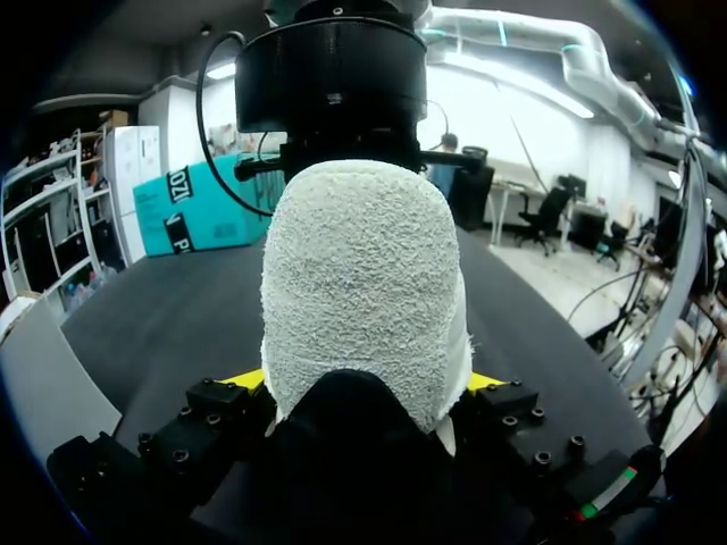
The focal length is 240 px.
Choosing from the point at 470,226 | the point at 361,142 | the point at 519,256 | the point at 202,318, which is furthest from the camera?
the point at 519,256

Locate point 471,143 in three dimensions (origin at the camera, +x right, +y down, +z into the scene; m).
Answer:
(1.473, -1.840, 2.657)

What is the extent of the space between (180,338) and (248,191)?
0.279 metres

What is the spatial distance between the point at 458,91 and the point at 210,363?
3678 mm

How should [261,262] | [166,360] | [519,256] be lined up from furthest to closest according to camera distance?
1. [519,256]
2. [261,262]
3. [166,360]

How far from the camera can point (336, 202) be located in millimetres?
58

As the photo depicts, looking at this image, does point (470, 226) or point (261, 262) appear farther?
point (470, 226)

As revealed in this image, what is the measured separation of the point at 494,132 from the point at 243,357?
3744mm

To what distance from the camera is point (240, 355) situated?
15.5 centimetres

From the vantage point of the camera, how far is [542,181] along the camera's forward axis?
2764mm

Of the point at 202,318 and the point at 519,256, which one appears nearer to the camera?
the point at 202,318

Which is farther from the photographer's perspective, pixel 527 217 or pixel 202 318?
pixel 527 217

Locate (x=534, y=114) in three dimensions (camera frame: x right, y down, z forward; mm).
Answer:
(2622, -2531, 2313)

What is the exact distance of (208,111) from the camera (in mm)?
2337

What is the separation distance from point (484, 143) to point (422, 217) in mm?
3593

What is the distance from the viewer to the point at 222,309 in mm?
208

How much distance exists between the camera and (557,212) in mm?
2114

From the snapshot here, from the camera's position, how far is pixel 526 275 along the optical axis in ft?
6.346

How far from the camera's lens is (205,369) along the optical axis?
13.8 cm

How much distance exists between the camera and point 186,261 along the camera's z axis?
0.324 meters

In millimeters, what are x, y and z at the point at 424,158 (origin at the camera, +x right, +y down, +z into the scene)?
(34, -67, 119)

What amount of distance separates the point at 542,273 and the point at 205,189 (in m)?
2.692
